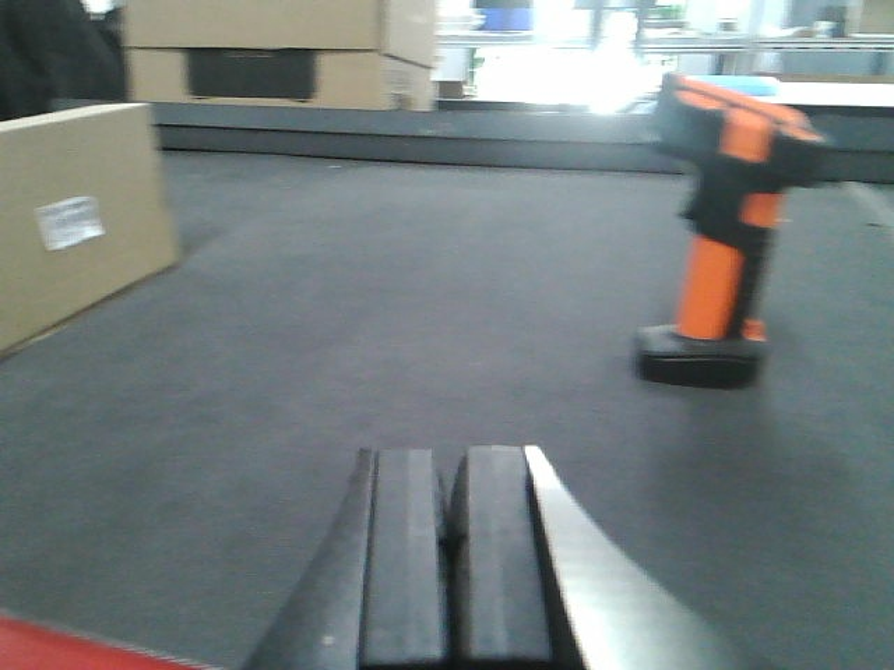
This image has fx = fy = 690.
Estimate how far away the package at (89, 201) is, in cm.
56.1
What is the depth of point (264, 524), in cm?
32.9
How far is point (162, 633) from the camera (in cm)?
27.4
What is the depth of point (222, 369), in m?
0.472
